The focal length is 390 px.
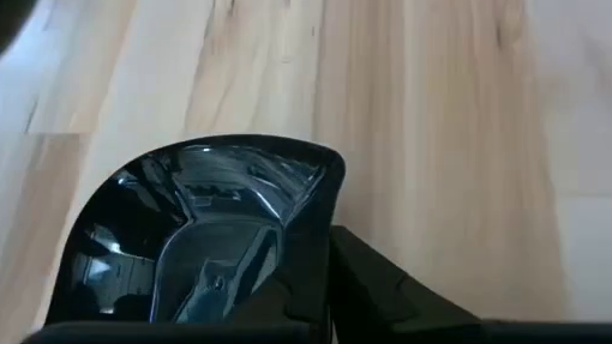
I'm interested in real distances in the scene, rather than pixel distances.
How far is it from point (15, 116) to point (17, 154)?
0.92 inches

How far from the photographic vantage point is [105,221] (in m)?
0.133

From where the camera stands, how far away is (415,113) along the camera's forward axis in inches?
5.65

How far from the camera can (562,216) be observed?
0.394 ft

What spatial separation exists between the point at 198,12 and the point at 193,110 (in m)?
0.056

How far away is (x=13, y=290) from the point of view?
0.153m

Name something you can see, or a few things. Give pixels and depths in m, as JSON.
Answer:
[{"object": "small glossy black squarish plate", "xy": [207, 218], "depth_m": 0.129}]

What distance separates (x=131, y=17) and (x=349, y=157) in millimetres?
141

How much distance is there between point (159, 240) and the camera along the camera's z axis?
13.0 cm

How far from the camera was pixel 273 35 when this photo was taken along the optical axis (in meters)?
0.172

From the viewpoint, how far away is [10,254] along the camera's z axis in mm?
160

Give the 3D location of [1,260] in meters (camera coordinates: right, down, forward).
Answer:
(-0.130, 0.038, 0.160)

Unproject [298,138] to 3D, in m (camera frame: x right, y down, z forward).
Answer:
(-0.003, -0.013, 0.150)

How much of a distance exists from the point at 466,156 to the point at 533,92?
0.033 meters

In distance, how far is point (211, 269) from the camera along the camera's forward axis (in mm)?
123

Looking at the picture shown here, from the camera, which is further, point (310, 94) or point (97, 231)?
point (310, 94)

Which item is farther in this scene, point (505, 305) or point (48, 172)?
point (48, 172)

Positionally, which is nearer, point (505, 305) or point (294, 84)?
point (505, 305)
